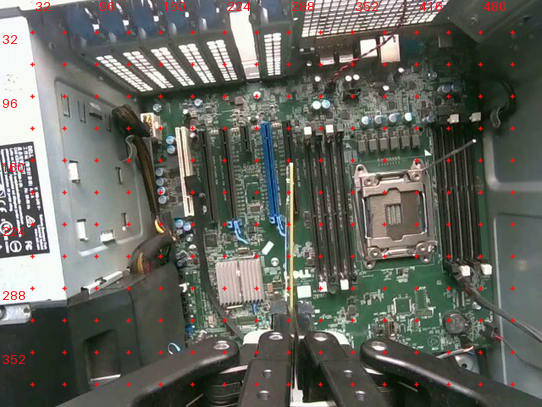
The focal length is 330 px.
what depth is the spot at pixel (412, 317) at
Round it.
13 in
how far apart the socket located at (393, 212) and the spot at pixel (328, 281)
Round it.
4 in
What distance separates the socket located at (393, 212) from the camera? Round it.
13 in
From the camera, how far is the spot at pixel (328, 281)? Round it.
13 in
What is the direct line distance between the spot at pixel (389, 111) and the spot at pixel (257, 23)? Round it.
6 in
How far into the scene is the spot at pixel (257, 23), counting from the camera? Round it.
9 in
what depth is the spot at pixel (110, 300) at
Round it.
8 in
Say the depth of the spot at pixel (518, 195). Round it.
11 in
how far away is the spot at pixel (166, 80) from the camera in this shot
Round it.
12 in
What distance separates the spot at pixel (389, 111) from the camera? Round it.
13 in
